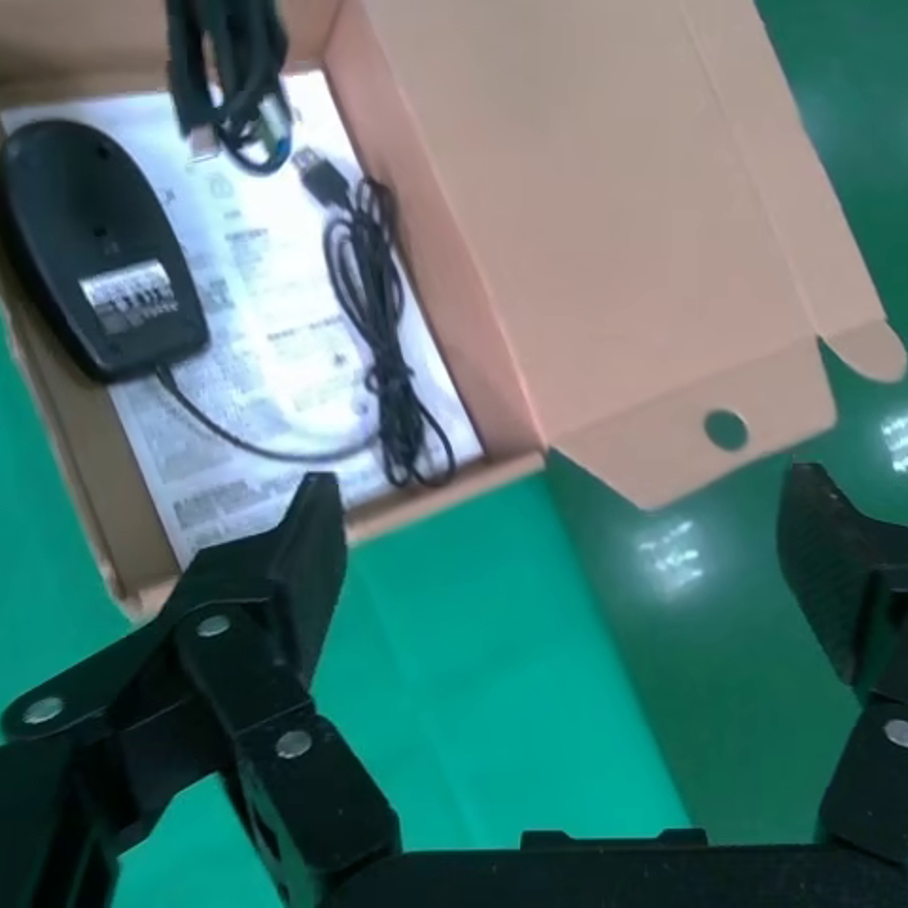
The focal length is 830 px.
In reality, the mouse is 2.4 inches wide.
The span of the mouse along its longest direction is 4.2 inches.
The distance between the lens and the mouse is 12.8 inches.
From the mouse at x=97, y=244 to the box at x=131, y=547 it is 4.8 inches.
